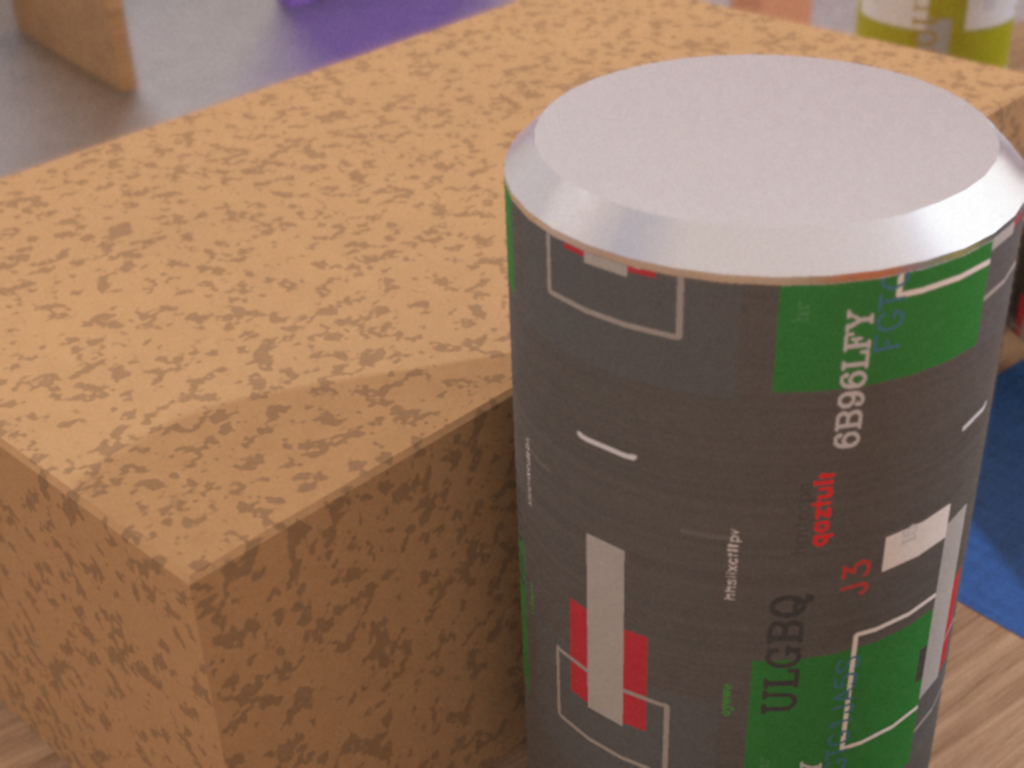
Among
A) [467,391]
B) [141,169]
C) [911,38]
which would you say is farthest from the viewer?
[911,38]

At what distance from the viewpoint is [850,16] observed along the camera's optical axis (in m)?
2.75

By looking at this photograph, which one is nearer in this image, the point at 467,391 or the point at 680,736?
the point at 680,736

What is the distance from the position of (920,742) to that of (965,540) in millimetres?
34

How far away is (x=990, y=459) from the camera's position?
32.4 cm

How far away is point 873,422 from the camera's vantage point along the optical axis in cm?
16.4

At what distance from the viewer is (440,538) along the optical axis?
0.707 feet

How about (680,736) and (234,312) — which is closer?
(680,736)

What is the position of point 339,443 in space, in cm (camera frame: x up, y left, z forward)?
(-0.9, 2.5, 20.5)

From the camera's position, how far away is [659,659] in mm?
186

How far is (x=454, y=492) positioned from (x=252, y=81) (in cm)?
244.2

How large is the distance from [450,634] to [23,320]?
0.09 metres

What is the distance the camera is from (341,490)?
0.642 ft

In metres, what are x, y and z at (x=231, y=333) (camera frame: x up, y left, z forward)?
(0.008, 0.047, 0.234)

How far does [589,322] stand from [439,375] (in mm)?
58

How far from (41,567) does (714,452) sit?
0.11 m

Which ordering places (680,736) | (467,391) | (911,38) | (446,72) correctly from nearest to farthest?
(680,736) < (467,391) < (446,72) < (911,38)

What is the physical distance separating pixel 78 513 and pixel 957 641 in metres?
0.17

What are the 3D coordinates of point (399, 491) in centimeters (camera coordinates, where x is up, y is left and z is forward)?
(-1.6, 1.6, 20.4)

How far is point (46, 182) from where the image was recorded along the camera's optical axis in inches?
11.47

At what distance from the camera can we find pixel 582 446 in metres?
0.18

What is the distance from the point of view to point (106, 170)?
0.30 meters

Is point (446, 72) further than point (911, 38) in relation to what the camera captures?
No
